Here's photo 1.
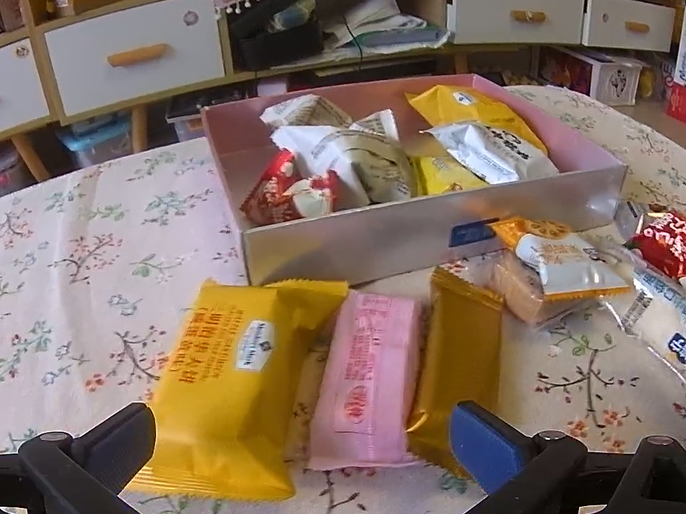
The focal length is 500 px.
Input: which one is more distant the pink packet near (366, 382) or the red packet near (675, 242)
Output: red packet
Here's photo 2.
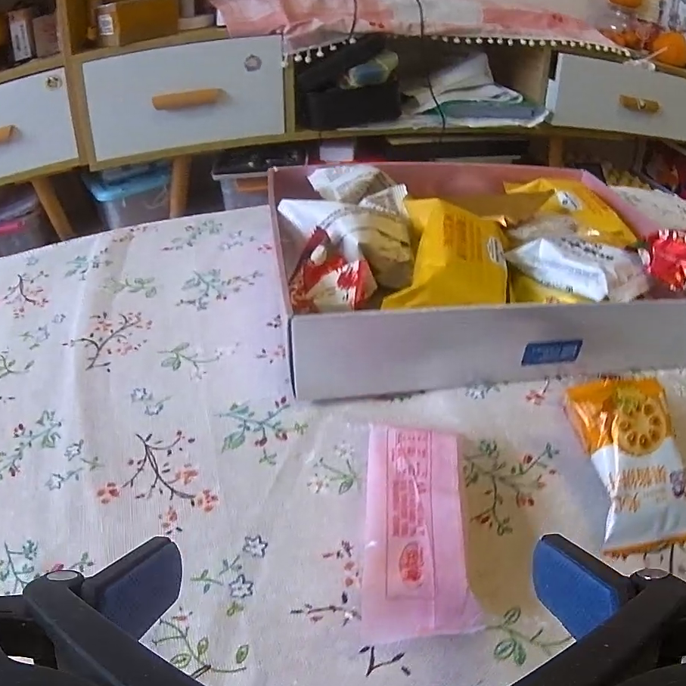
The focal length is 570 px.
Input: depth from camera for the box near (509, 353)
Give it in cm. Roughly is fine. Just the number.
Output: 26
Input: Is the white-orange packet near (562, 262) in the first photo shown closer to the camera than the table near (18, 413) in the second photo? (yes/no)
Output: Yes
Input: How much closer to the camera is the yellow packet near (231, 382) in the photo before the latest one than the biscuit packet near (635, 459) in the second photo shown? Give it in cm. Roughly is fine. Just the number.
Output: 3
